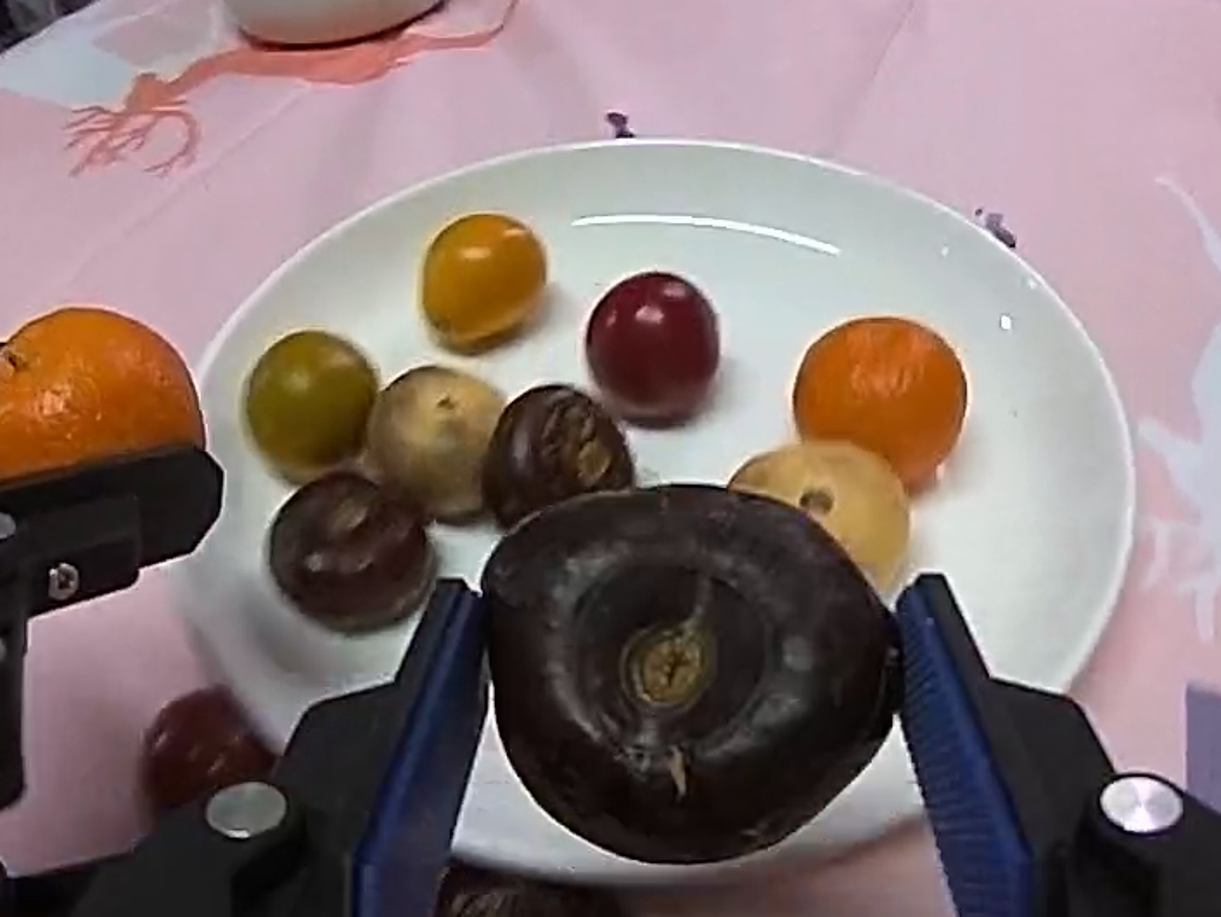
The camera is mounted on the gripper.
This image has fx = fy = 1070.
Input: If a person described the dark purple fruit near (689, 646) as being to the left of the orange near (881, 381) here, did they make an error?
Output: No.
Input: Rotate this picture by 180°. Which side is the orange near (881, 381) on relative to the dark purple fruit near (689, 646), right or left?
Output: Left.
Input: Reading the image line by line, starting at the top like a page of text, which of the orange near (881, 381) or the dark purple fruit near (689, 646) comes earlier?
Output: The orange.
